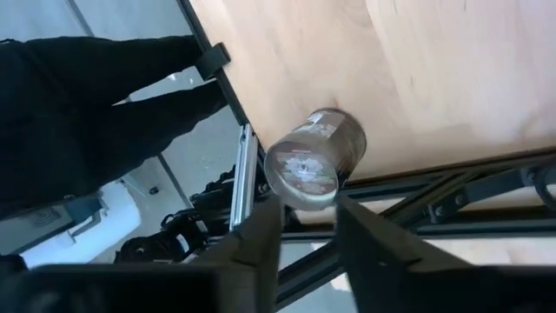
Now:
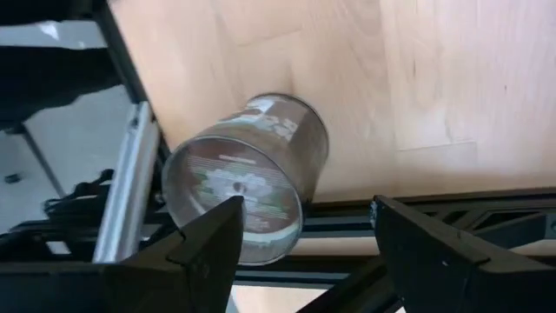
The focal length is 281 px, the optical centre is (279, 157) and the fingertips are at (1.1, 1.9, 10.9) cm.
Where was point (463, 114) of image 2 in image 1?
[453, 104]
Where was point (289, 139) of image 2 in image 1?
[329, 137]
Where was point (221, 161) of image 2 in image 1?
[293, 153]
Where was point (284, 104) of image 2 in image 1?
[328, 115]
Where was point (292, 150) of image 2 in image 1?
[329, 143]
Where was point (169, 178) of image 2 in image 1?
[267, 167]
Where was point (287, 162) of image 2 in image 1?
[326, 150]
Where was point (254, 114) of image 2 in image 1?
[309, 124]
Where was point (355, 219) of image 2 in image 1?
[389, 186]
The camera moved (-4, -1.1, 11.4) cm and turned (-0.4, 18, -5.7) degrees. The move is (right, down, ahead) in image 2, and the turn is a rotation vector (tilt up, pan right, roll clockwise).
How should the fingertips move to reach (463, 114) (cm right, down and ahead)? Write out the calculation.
In image 1: (453, 104)
Lens distortion: small
Without the rotation = (453, 104) rotated by (0.4, -18, 5.7) degrees = (352, 120)
Parallax in x = 352 - 463 = -111 px
Pixels from centre = 352 - 279 = 73 px
Depth = (focal length * move right - pixels from centre * move ahead) / parallax = (281 * (-4) - 73 * 11.4) / (-111) = (-1124 - 832.2) / (-111) = -1956.2 / (-111) = 17.6 cm
Right of the camera ≈ 11.7 cm
Down from the camera ≈ -2.8 cm
Offset = (right, down, depth) - fingertips = (11.7, -2.8, 17.6) - (1.1, 1.9, 10.9) = (10.6, -4.7, 6.7) cm
Would closing now pinch that exact spot? no
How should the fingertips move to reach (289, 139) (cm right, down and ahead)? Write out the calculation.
In image 1: (329, 137)
Lens distortion: small
Without the rotation = (329, 137) rotated by (0.4, -18, 5.7) degrees = (242, 136)
Parallax in x = 242 - 289 = -47 px
Pixels from centre = 242 - 279 = -37 px
Depth = (focal length * move right - pixels from centre * move ahead) / parallax = (281 * (-4) - (-37) * 11.4) / (-47) = (-1124 - (-421.8)) / (-47) = -702.2 / (-47) = 14.9 cm
Right of the camera = (x - centre x) * depth / focal length = (289 - 279) * 14.9 / 281 = 0.5 cm
Down from the camera = (y - centre y) * depth / focal length = (139 - 157) * 14.9 / 281 = -1.0 cm
Offset = (right, down, depth) - fingertips = (0.5, -1.0, 14.9) - (1.1, 1.9, 10.9) = (-0.6, -2.9, 4.0) cm
Would closing now pinch that exact spot? no
